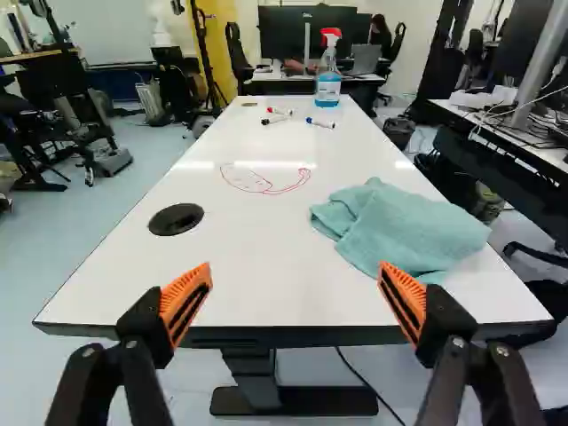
<question>Estimate the extra distance from the camera to the spray bottle near [327, 80] compared with the white-topped rectangular table near [265, 276]. Report lengths in millimetres. Return JSON.</question>
<answer>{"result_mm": 615}</answer>
<question>Estimate the extra distance from the camera to the curving red marker drawing near [256, 182] compared with the crumpled green towel near [404, 231]. Report lengths in millimetres. Return JSON.</question>
<answer>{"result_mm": 166}</answer>
<question>Estimate the extra distance from the camera to the point at [515, 21] compared with the round black grommet near [175, 219]. Report lengths in millimetres. Return JSON.</question>
<answer>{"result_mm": 393}</answer>
<question>Estimate the extra distance from the camera to the point at [316, 385] compared with the point at [352, 258]. Report lengths in millimetres. Return JSON.</question>
<answer>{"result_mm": 496}</answer>
<question>Estimate the extra distance from the camera to the point at [526, 271] compared with the point at [396, 175]. Report lengths in millimetres. Return JSON.</question>
<answer>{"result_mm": 722}</answer>
<question>From where the camera stands, is the point at [70, 82] or the point at [307, 374] closer? Return JSON.</question>
<answer>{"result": "point at [307, 374]"}</answer>
<question>Taking depth into account, what's the distance between the crumpled green towel near [404, 231] and the point at [316, 385] (millimetres)? Return JSON.</question>
<answer>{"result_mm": 783}</answer>
